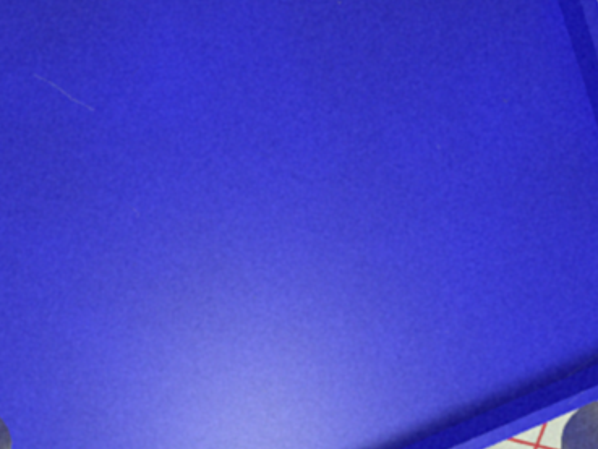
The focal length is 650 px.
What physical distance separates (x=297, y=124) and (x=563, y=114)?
0.086 metres

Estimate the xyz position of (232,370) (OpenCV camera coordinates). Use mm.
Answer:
(-23, 49, 216)

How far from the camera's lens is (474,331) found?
0.739 feet

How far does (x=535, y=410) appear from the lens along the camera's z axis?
22.1 centimetres

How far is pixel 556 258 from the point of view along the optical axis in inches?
8.85

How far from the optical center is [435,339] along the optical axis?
0.224 meters

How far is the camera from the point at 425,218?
0.217m

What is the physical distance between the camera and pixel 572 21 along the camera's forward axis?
0.682 feet

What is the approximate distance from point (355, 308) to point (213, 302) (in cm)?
4.8

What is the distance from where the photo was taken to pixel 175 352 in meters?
0.213

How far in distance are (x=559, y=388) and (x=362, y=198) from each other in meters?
0.096

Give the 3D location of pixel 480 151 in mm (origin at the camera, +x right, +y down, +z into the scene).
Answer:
(58, -23, 215)

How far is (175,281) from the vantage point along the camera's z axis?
20.9 cm

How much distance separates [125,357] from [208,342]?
0.092 ft

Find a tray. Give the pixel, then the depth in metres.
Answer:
(179,229), 0.206 metres
